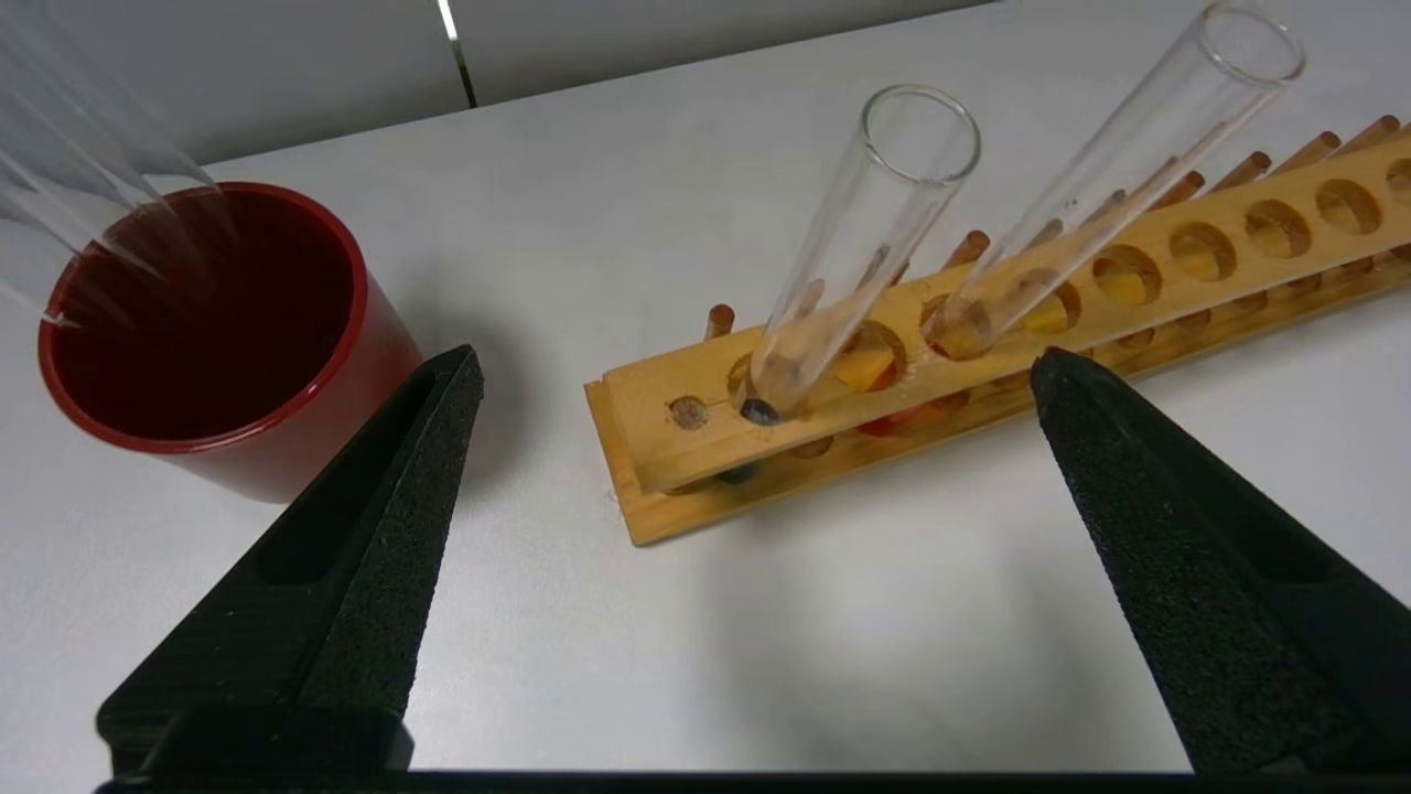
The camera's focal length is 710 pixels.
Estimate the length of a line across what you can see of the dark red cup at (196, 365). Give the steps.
True size ≈ 8.0 cm
Opposite edges: (120, 447), (334, 217)
Size in pixels = √((334 - 120)² + (447 - 217)²) = 314 px
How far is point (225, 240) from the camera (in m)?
0.212
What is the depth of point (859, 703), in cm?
24.6
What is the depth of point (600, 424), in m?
0.262
